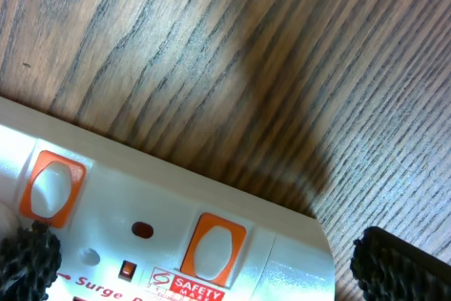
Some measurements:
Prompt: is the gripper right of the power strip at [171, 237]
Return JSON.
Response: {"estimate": true}

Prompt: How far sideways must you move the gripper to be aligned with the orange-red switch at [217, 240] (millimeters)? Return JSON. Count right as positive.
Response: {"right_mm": 2}

